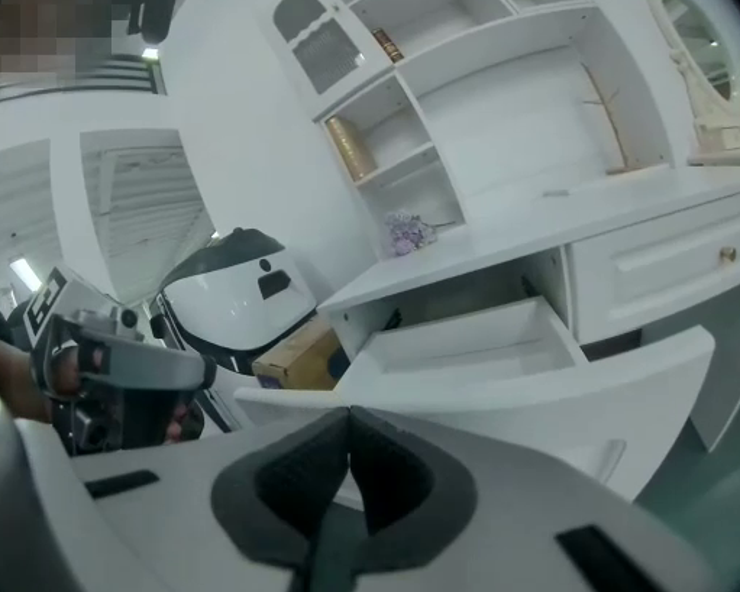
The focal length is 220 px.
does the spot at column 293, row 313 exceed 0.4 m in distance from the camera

yes

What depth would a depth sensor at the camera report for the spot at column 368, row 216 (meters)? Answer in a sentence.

The camera sees the spot at column 368, row 216 at a depth of 0.661 m.

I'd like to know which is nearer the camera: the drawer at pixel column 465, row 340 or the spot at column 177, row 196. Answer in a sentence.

In the depth comparison of the drawer at pixel column 465, row 340 and the spot at column 177, row 196, the closer one is the drawer at pixel column 465, row 340.

